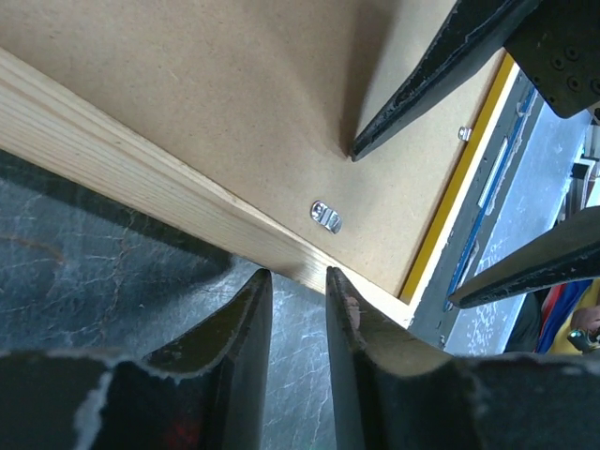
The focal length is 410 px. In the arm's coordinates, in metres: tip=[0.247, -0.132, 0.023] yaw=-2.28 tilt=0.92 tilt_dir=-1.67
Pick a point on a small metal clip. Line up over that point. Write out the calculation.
Small metal clip: at (324, 216)
Spot straight below the gripper: (294, 275)
Offset right in the picture ≈ 0.025 m
Offset up in the picture ≈ 0.014 m
Picture right, in the arm's axes = (cos(yaw), sin(yaw)) = (cos(-2.28), sin(-2.28)) = (-0.651, -0.759)
Picture up, in the arm's axes = (-sin(yaw), cos(yaw)) = (0.759, -0.651)
Move = offset right * picture right + offset up * picture up = 0.025 * (-0.651, -0.759) + 0.014 * (0.759, -0.651) = (-0.006, -0.028) m
New position = tip + move = (0.247, -0.132) + (-0.006, -0.028) = (0.241, -0.160) m
Distance to move = sqrt((-0.006)^2 + (-0.028)^2) = 0.029 m
Lined up to begin with (within 0.02 m)? 0.029 >= 0.02, so no
